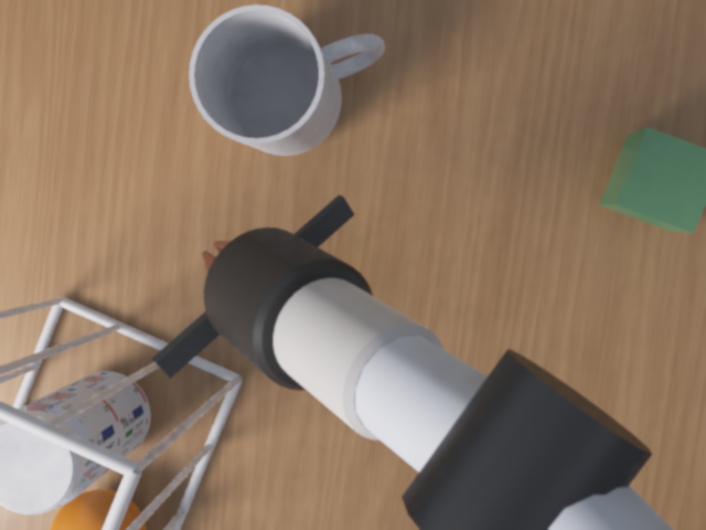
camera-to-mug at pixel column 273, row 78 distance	0.588 m
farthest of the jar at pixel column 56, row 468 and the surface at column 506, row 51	The surface at column 506, row 51
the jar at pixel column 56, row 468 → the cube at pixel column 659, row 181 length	0.398 m
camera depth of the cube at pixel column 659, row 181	0.525 m
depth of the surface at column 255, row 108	0.590 m
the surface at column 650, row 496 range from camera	0.587 m
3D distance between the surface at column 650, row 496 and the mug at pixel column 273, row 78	0.389 m
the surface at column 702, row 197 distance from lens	0.523 m
